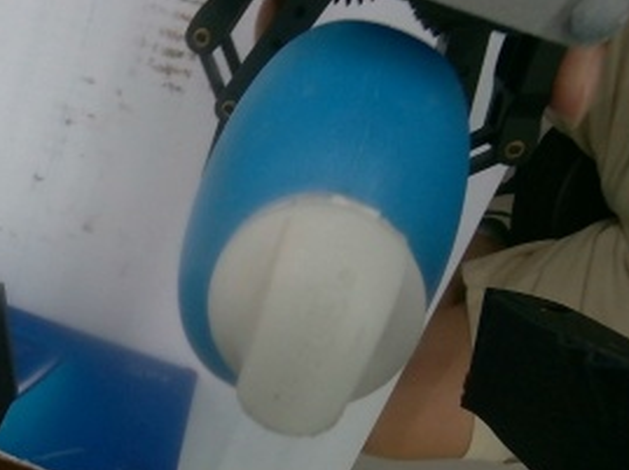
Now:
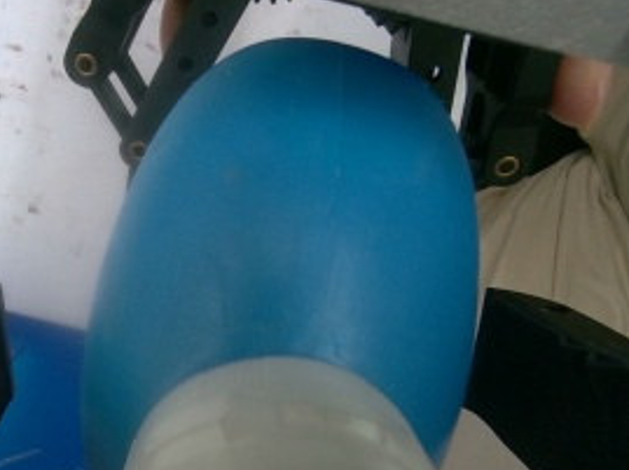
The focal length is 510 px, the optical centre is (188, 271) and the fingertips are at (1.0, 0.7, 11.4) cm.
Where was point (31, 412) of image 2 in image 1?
[74, 414]
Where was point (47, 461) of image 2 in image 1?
[89, 459]
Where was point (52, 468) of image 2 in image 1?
[94, 466]
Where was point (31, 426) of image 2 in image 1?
[74, 426]
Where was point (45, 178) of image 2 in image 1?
[101, 200]
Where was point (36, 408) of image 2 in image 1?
[78, 410]
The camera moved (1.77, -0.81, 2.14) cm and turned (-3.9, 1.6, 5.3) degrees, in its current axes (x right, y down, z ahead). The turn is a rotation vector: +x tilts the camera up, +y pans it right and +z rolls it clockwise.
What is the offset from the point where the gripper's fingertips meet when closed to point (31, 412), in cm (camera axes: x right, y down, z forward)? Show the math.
Same point in image 1: (74, 414)
Lens distortion: small
Corrected for the turn = (74, 414) rotated by (3.9, -1.6, -5.3) degrees = (73, 388)
Shift in x = 73 - 31 = 42 px
Pixels from centre = 73 - 188 = -115 px
Depth = (focal length * move right - pixels from centre * move ahead) / shift = (510 * 1.77 - (-115) * 2.14) / 42 = (902.7 - (-246.1)) / 42 = 1148.8 / 42 = 27.4 cm
Right of the camera = (x - centre x) * depth / focal length = (31 - 188) * 27.4 / 510 = -8.4 cm
Down from the camera = (y - centre y) * depth / focal length = (412 - 271) * 27.4 / 510 = 7.6 cm
Offset = (right, down, depth) - fingertips = (-8.4, 7.6, 27.4) - (1.0, 0.7, 11.4) = (-9.4, 6.9, 16.0) cm
Would the fingertips close on that exact spot? no
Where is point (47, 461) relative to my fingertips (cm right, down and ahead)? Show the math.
Same point in image 1: (89, 459)
Lens distortion: small
Corrected for the turn = (89, 459) rotated by (3.9, -1.6, -5.3) degrees = (93, 430)
Shift in x = 93 - 47 = 46 px
Pixels from centre = 93 - 188 = -95 px
Depth = (focal length * move right - pixels from centre * move ahead) / shift = (510 * 1.77 - (-95) * 2.14) / 46 = (902.7 - (-203.3)) / 46 = 1106 / 46 = 24.0 cm
Right of the camera = (x - centre x) * depth / focal length = (47 - 188) * 24.0 / 510 = -6.6 cm
Down from the camera = (y - centre y) * depth / focal length = (461 - 271) * 24.0 / 510 = 8.9 cm
Offset = (right, down, depth) - fingertips = (-6.6, 8.9, 24.0) - (1.0, 0.7, 11.4) = (-7.6, 8.2, 12.6) cm
Would the fingertips close on that exact spot? no
